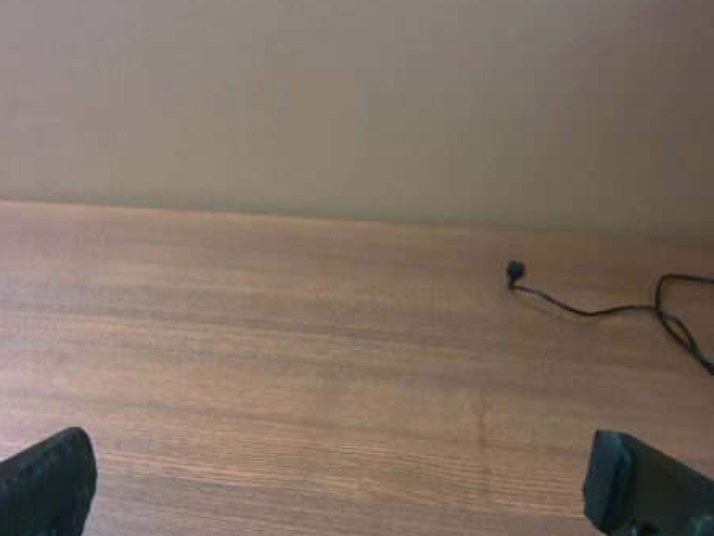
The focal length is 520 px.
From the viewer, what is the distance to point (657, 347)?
433 mm

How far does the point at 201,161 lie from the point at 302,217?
0.460ft

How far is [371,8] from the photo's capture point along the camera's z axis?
536mm

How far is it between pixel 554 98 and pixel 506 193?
0.382ft

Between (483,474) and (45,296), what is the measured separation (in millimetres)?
405

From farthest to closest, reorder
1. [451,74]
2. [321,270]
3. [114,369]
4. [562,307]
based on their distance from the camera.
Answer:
[451,74]
[321,270]
[562,307]
[114,369]

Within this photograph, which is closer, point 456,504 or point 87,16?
point 456,504

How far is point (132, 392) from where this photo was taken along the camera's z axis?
36.6 cm

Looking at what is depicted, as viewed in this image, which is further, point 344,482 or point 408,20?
point 408,20

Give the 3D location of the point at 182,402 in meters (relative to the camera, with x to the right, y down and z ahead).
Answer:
(-0.121, 0.093, 0.360)

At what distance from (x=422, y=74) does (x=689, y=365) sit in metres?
0.377

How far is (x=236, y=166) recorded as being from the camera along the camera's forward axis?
2.058ft

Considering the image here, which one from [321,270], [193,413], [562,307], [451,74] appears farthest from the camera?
[451,74]

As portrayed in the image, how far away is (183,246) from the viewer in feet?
1.846

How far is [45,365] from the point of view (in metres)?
0.388

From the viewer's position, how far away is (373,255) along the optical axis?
558 millimetres

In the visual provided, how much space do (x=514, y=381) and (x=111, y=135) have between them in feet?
1.744

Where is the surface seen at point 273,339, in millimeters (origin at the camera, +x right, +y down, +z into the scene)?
(-68, 58, 425)

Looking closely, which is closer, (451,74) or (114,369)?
(114,369)

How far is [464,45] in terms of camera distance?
1.795ft

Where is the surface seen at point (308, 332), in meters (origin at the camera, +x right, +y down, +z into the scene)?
(-0.040, 0.054, 0.434)

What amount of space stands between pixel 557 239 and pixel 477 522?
1.301 feet

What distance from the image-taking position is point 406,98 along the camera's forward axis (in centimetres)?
57.8
